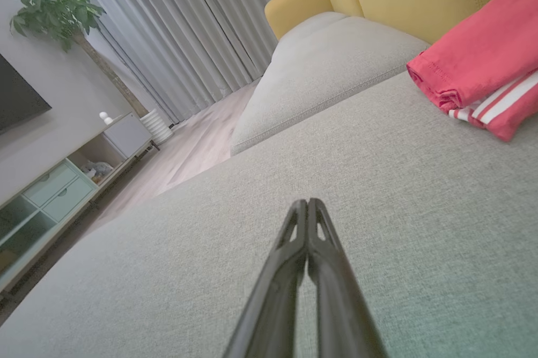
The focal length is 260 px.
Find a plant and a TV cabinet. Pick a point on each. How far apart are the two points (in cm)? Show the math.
Plant: pixel (60, 4), depth ≈ 226.7 cm
TV cabinet: pixel (42, 192), depth ≈ 169.5 cm
Gap in the image plane ≈ 176.9 cm
Depth gap = 226.7 - 169.5 = 57.2 cm
Distance = sqrt(gap in the image plane^2 + depth gap^2) = sqrt(176.9^2 + 57.2^2) = 185.9 cm
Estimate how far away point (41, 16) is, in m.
2.265
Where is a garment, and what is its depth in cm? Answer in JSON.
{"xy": [518, 52], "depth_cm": 19.5}
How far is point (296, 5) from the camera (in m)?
2.313
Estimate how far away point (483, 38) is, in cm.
23.5
